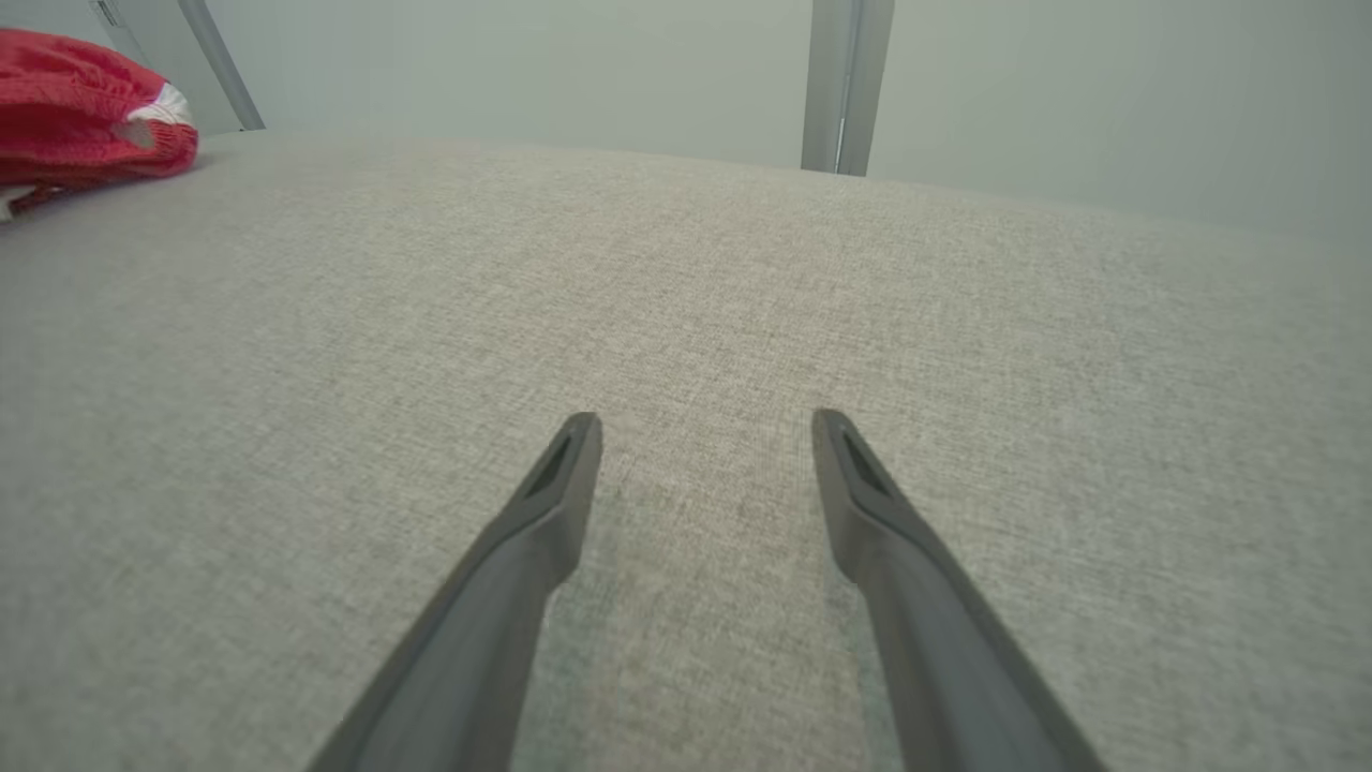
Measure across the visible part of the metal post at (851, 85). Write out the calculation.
Physical size ≈ 7.1 cm
Edge pixels: (807, 79), (879, 89)
Apparent size = sqrt((879 - 807)^2 + (89 - 79)^2) = 73 px
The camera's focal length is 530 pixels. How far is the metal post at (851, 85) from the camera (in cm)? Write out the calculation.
Distance from the camera = focal length * physical size / apparent size = 530 * 7.1 / 73 = 51.5 cm
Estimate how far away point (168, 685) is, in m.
0.095
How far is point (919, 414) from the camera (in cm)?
13.1
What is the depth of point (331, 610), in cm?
10.3
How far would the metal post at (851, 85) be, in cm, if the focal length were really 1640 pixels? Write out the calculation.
Distance from the camera = focal length * physical size / apparent size = 1640 * 7.1 / 73 = 159.5 cm
